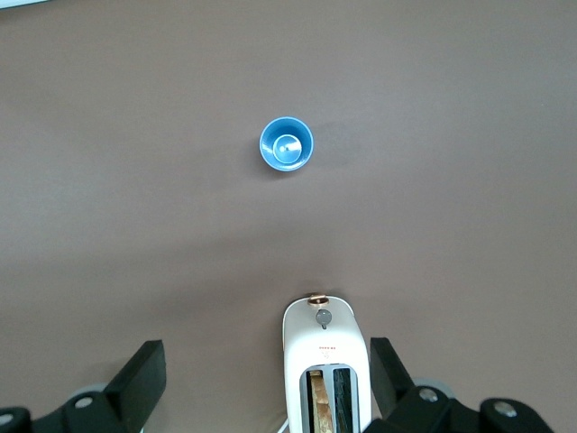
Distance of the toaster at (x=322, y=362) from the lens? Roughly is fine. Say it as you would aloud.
fifty-one centimetres

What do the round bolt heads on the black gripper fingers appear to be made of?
Metal

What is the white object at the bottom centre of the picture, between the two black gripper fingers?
A toaster

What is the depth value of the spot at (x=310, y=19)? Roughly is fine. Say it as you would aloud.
sixty-one centimetres

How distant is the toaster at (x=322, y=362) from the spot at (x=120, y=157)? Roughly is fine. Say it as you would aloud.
fifty-one centimetres

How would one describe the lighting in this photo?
The lighting is soft and fairly even, with only faint shadows on the surface.

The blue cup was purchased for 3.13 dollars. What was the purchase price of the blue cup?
3.13 dollars

